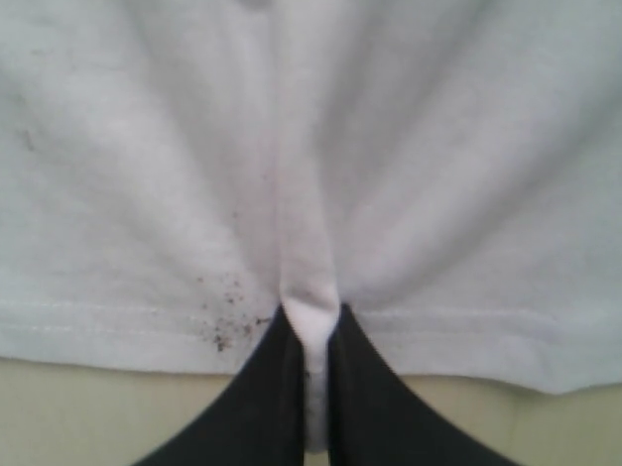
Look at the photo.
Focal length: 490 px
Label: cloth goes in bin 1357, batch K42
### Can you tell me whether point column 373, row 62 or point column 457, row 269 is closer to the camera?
Point column 373, row 62

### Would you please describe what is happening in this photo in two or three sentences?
A piece of pale fabric with a stitched edge lies over a plain surface. The gripper's fingers are at the edge of the fabric, where it is gathered into a raised fold between them. Some small specks are visible on the fabric to the left of the fold.

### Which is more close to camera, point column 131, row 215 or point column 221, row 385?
Point column 131, row 215

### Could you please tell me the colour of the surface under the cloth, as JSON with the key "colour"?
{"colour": "beige"}

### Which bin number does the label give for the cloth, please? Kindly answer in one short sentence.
The label says the cloth goes in bin 1357.

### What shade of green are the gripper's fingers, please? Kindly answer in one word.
Black

